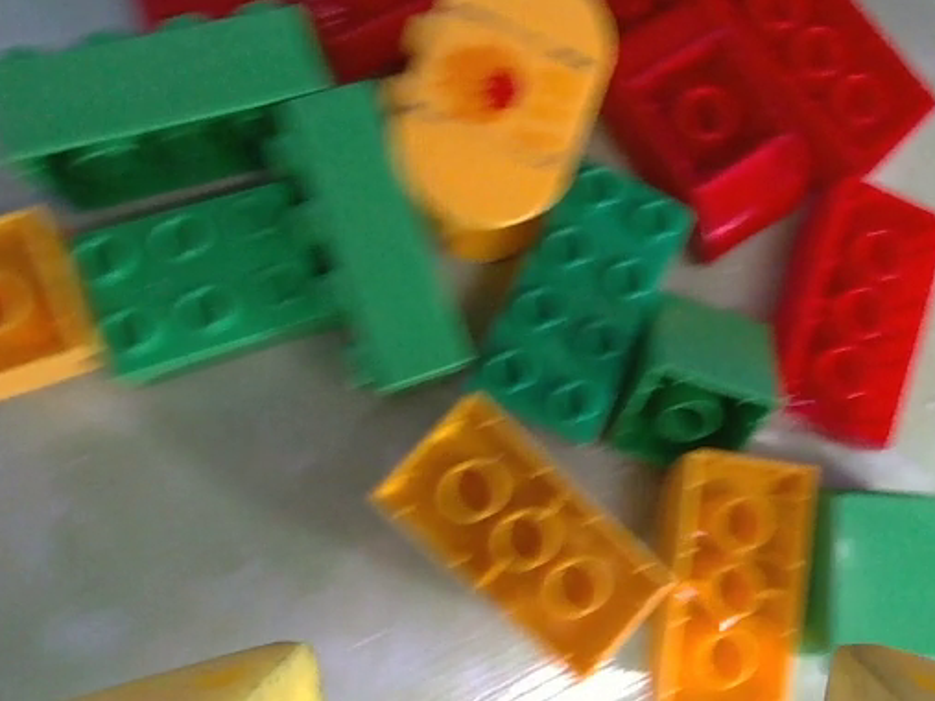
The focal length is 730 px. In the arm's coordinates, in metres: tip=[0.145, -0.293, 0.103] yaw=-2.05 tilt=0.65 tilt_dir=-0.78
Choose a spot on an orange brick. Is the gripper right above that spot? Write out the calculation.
Orange brick: at (519, 530)
Spot straight below the gripper: (507, 572)
Offset right in the image ≈ 0.002 m
Offset up in the image ≈ 0.009 m
Image right, in the arm's axes = (cos(yaw), sin(yaw)) = (cos(-2.05), sin(-2.05)) = (-0.461, -0.887)
Image up, in the arm's axes = (-sin(yaw), cos(yaw)) = (0.887, -0.461)
Move = offset right × image right + offset up × image up = 0.002 × (-0.461, -0.887) + 0.009 × (0.887, -0.461) = (0.007, -0.006) m
New position = tip + move = (0.145, -0.293) + (0.007, -0.006) = (0.152, -0.299) m
Distance to move = √(0.007² + (-0.006)²) = 0.009 m
Lined up (within 0.02 m)? 0.009 < 0.02, so yes
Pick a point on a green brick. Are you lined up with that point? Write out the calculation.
Green brick: at (887, 572)
Spot straight below the gripper: (507, 572)
Offset right in the image ≈ 0.088 m
Offset up in the image ≈ 0.000 m
Image right, in the arm's axes = (cos(yaw), sin(yaw)) = (cos(-2.05), sin(-2.05)) = (-0.461, -0.887)
Image up, in the arm's axes = (-sin(yaw), cos(yaw)) = (0.887, -0.461)
Move = offset right × image right + offset up × image up = 0.088 × (-0.461, -0.887) + 0.000 × (0.887, -0.461) = (-0.041, -0.078) m
New position = tip + move = (0.145, -0.293) + (-0.041, -0.078) = (0.104, -0.371) m
Distance to move = √((-0.041)² + (-0.078)²) = 0.088 m
Lined up (within 0.02 m)? 0.088 ≥ 0.02, so no
